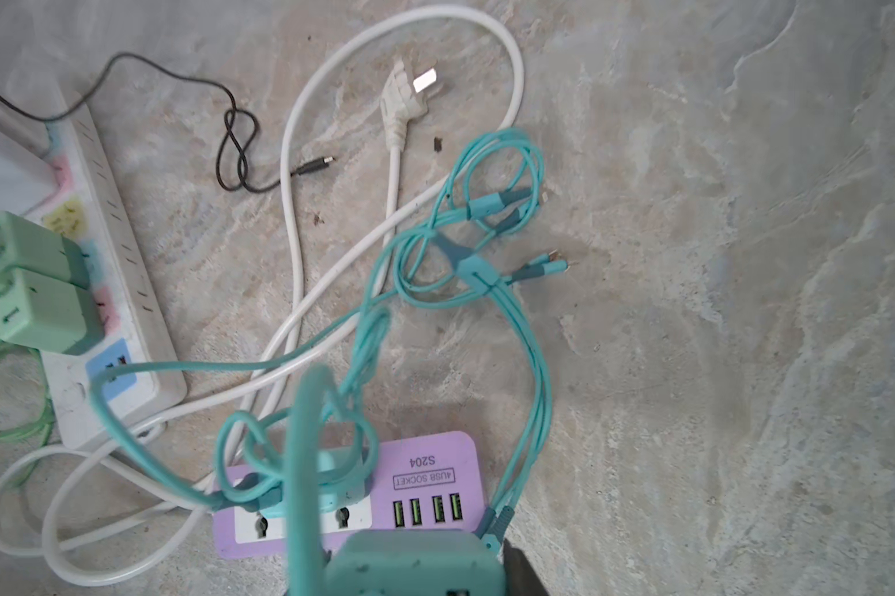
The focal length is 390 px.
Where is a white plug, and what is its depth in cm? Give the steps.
Position in the image: (405, 91)
Endpoints: (381, 99), (425, 112)
Apparent size = √((425 - 381)² + (112 - 99)²) = 46 px
Real size ≈ 3.3 cm
Distance from the camera = focal length · real size / apparent size = 390 · 3.3 / 46 = 28.0 cm
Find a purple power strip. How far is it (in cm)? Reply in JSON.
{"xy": [428, 467], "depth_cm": 21.2}
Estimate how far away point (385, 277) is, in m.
0.269
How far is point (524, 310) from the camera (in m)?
0.247
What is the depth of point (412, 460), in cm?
21.4
